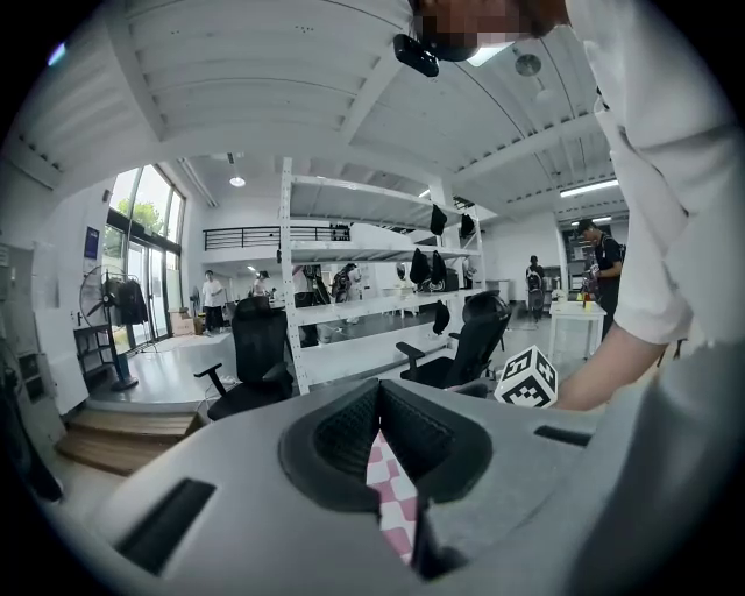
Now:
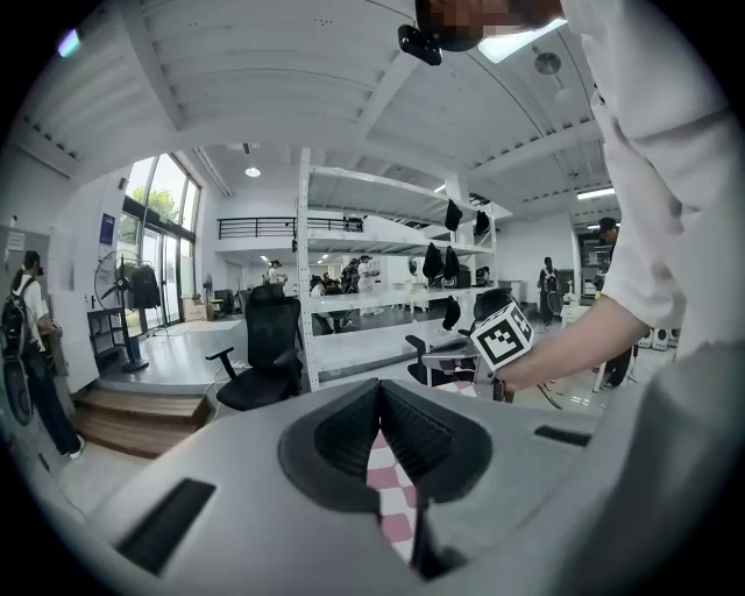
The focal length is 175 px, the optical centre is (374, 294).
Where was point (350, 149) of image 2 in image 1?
[334, 157]
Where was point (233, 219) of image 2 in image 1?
[219, 230]
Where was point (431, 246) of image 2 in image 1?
[417, 251]
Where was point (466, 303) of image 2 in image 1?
[455, 306]
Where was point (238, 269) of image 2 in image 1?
[225, 280]
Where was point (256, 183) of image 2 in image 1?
[241, 192]
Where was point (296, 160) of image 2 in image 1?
[279, 168]
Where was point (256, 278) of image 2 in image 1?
[244, 290]
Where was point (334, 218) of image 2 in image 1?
[321, 226]
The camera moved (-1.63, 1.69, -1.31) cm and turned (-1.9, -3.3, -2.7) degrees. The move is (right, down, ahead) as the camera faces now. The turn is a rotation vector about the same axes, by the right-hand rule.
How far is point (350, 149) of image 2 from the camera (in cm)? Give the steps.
Match in image 1: (334, 157)
Lens distortion: too large to triangulate
Estimated depth: about 157.2 cm
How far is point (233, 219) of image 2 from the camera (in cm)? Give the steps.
Match in image 1: (219, 230)
Lens distortion: too large to triangulate
Estimated depth: about 468.6 cm
